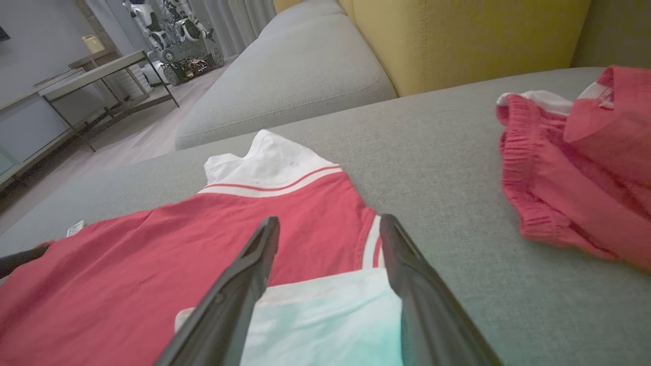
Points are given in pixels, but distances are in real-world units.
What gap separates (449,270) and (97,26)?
12.569 ft

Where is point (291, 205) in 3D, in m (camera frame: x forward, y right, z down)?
(0.218, -0.030, 0.002)

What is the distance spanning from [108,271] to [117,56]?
11.033 feet

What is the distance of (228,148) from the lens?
37.4 centimetres

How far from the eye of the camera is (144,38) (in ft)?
10.107

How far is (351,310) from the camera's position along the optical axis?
0.481 feet

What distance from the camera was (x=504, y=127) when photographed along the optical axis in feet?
0.804

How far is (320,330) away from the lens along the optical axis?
144 mm

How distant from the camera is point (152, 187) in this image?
1.107ft

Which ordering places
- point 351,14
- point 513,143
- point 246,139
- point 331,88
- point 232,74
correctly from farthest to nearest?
point 351,14
point 232,74
point 331,88
point 246,139
point 513,143

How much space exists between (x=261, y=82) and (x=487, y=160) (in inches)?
23.01

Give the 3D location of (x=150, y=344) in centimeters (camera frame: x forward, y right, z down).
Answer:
(16.7, -12.0, 9.7)

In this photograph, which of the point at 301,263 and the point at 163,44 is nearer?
the point at 301,263

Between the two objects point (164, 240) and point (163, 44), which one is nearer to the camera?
point (164, 240)

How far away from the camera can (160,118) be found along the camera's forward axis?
1.983 meters

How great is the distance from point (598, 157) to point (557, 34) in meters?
0.450

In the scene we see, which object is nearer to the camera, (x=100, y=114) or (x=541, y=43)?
(x=541, y=43)

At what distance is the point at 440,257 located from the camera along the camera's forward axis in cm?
16.4

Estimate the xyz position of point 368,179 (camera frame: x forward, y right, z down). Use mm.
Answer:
(232, 40, -22)

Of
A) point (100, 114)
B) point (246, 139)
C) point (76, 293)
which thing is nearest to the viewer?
point (76, 293)

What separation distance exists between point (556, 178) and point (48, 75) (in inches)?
132.96

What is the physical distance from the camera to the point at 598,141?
128 millimetres

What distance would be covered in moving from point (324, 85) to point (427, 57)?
21.8 cm
